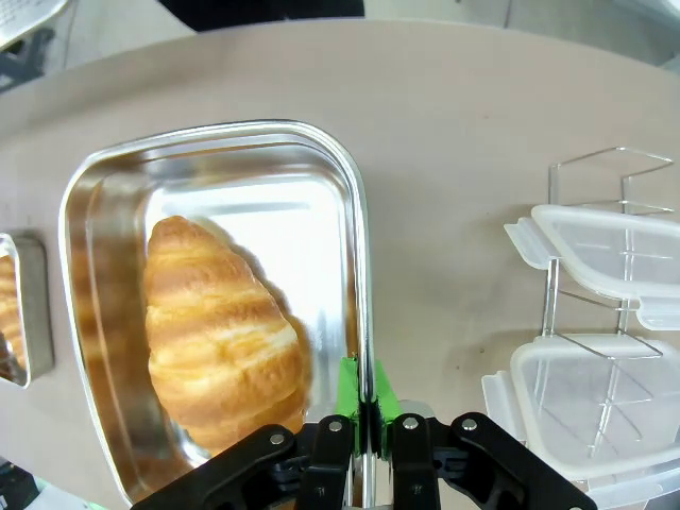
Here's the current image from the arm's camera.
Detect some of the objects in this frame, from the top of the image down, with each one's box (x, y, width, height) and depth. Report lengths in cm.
1. metal wire rack: [542, 147, 134, 212]; 29.3 cm
2. clear plastic lid: [506, 205, 174, 125]; 30.0 cm
3. golden croissant: [0, 256, 26, 113]; 35.2 cm
4. clear plastic lid: [511, 335, 169, 145]; 31.4 cm

